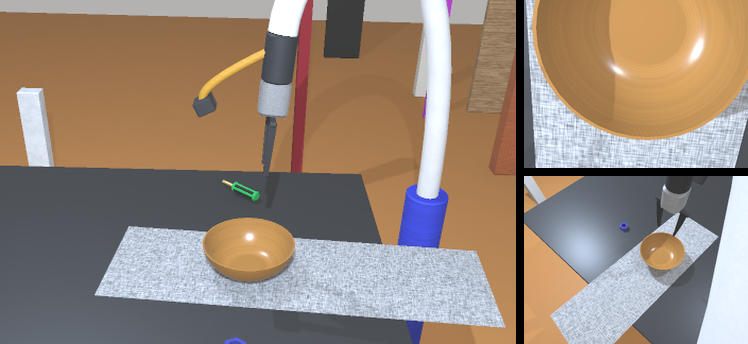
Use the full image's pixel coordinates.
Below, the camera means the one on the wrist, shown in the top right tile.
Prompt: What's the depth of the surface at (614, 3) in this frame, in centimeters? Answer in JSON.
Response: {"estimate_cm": 28.9}

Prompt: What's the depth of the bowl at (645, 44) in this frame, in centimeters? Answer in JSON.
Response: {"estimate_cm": 30.1}

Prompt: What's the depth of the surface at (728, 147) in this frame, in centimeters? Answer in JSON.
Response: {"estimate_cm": 33.7}

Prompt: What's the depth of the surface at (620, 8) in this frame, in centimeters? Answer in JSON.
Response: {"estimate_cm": 29.1}

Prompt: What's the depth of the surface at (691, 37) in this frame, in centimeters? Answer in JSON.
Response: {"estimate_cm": 29.3}

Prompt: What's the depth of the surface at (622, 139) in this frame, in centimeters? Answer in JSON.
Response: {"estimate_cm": 34.6}

